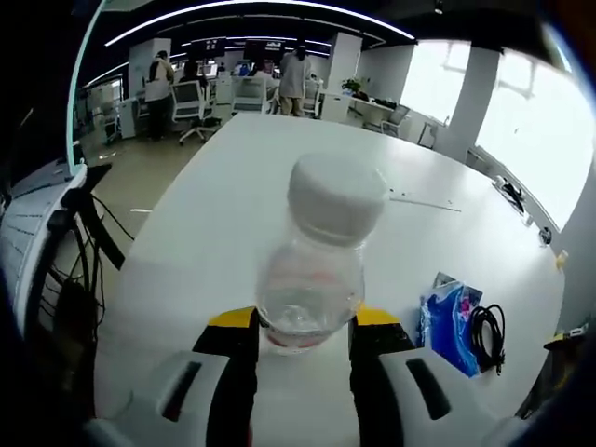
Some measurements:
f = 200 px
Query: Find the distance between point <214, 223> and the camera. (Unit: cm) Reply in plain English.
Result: Point <214, 223> appears at a camera distance of 26.8 cm.
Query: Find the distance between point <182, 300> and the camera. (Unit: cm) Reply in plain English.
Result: Point <182, 300> appears at a camera distance of 17.6 cm.
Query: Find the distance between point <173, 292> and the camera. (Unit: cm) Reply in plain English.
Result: Point <173, 292> appears at a camera distance of 17.9 cm.
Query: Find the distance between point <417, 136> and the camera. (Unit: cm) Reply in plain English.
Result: Point <417, 136> appears at a camera distance of 291.9 cm.
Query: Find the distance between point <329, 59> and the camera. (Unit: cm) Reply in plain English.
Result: Point <329, 59> appears at a camera distance of 412.1 cm.
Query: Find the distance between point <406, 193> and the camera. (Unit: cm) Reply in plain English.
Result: Point <406, 193> appears at a camera distance of 43.4 cm.
